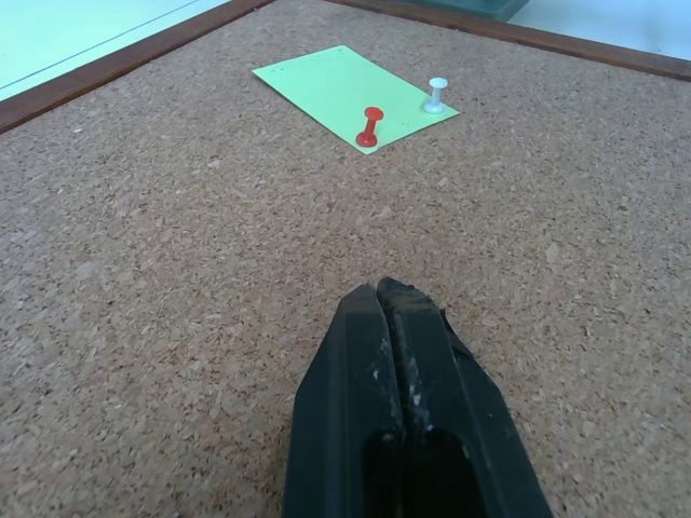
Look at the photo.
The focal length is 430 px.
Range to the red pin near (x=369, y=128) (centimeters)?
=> Roughly 15.0 cm.
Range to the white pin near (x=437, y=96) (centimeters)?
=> Roughly 16.4 cm.
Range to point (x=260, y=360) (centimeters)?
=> Roughly 9.6 cm.
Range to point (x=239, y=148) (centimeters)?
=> Roughly 15.0 cm.
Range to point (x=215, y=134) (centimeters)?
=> Roughly 15.5 cm.
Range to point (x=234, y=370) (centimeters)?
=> Roughly 9.4 cm.
